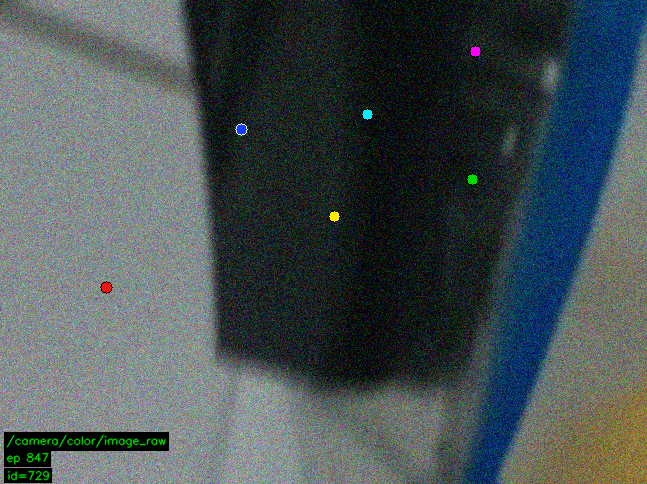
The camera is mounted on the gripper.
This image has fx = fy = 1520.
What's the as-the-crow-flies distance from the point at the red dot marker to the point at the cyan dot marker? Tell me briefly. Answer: Straight line: 426 millimetres.
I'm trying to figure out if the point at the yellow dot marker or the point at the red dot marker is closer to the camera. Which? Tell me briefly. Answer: It looks like the point at the yellow dot marker is nearer.
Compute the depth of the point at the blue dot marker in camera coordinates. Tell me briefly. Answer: Depth: 135 millimetres.
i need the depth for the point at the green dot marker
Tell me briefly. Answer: The point at the green dot marker sits about 123 millimetres away.
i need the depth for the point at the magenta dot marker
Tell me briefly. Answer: Maybe 121 millimetres.
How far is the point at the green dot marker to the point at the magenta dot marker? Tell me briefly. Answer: Looks like 10 millimetres.
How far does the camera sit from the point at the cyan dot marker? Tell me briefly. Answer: Looks like 120 millimetres.
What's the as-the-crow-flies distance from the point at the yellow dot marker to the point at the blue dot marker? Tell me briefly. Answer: About 16 millimetres apart.
